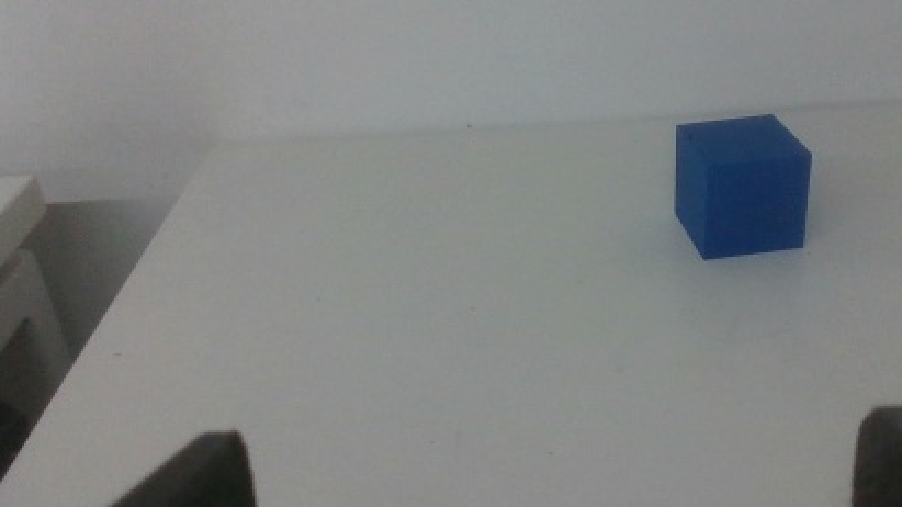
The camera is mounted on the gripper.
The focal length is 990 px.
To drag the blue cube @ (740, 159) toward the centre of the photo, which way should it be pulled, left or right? Left
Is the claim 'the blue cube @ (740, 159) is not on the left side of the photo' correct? Yes
